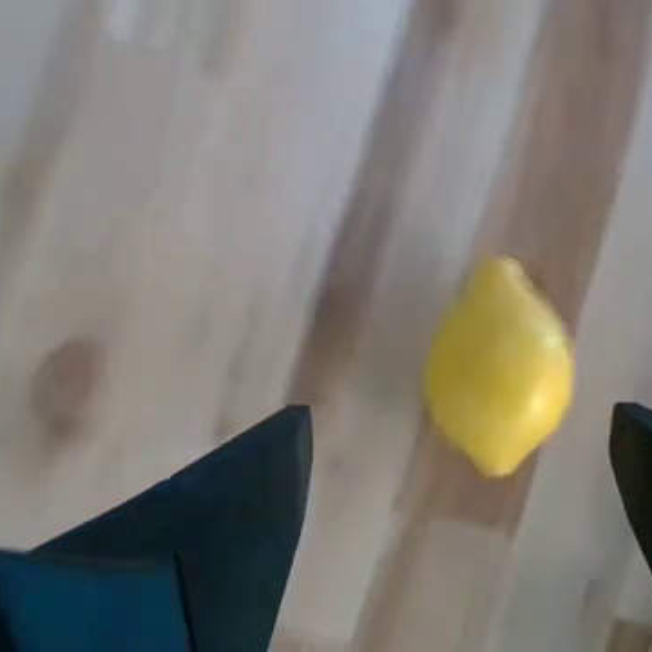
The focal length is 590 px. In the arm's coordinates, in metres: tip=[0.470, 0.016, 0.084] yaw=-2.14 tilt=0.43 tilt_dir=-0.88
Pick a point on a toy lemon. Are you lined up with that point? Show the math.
Toy lemon: pixel (498, 368)
Where the gripper would land: (402, 395)
Error right in the image: about 0.023 m
Error up in the image: about 0.010 m
Image right, in the arm's axes = (cos(yaw), sin(yaw)) = (cos(-2.14), sin(-2.14)) = (-0.539, -0.842)
Image up, in the arm's axes = (-sin(yaw), cos(yaw)) = (0.842, -0.539)
Move = error right * image right + error up * image up = 0.023 * (-0.539, -0.842) + 0.010 * (0.842, -0.539) = (-0.004, -0.025) m
Goal = tip + move = (0.470, 0.016) + (-0.004, -0.025) = (0.466, -0.009) m
Distance to move = sqrt((-0.004)^2 + (-0.025)^2) = 0.025 m
Lined up (within 0.02 m)? 0.025 >= 0.02, so no
